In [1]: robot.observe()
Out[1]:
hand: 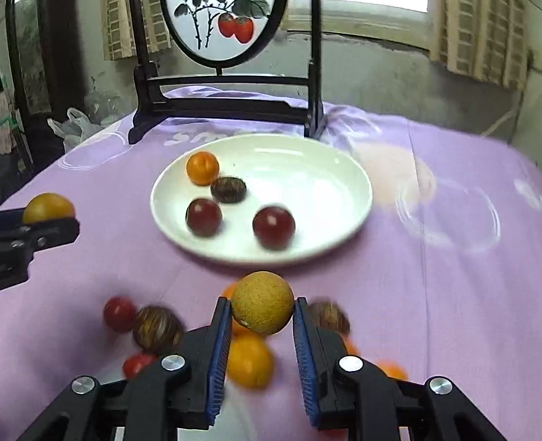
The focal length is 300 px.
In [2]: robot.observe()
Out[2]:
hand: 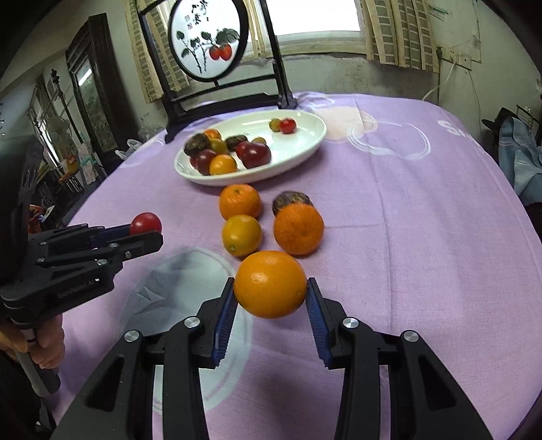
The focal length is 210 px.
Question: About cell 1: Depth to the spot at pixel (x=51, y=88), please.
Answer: 1.133 meters

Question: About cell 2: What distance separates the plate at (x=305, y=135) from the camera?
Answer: 0.327 meters

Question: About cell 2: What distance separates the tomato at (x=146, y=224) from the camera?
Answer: 0.153 meters

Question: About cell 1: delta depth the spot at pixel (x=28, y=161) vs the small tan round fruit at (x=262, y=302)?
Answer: 1.342 meters

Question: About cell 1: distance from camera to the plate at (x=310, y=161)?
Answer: 0.413 meters

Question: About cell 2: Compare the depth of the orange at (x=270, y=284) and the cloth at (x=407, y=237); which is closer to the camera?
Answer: The orange

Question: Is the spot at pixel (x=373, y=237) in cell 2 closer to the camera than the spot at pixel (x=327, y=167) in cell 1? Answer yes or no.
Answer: Yes

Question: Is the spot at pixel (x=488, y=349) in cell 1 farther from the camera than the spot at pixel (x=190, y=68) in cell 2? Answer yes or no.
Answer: No

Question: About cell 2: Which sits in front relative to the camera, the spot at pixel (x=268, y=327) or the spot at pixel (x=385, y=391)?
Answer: The spot at pixel (x=385, y=391)

